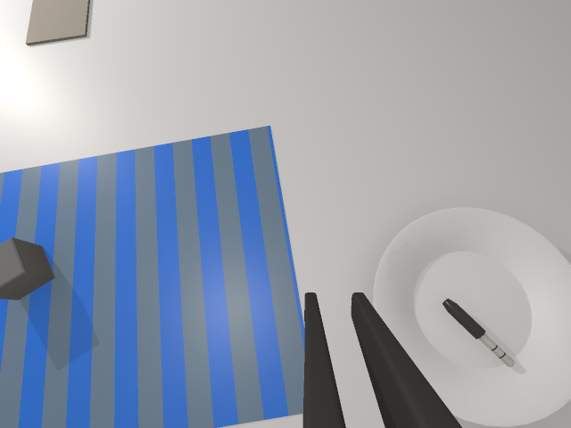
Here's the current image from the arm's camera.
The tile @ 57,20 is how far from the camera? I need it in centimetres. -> About 41.9 centimetres
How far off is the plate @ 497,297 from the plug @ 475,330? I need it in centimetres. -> About 4.0 centimetres
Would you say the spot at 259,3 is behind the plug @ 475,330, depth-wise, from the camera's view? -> Yes
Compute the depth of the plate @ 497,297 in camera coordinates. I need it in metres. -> About 0.281 metres
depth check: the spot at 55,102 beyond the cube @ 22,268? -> Yes
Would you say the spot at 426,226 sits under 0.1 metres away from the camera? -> No
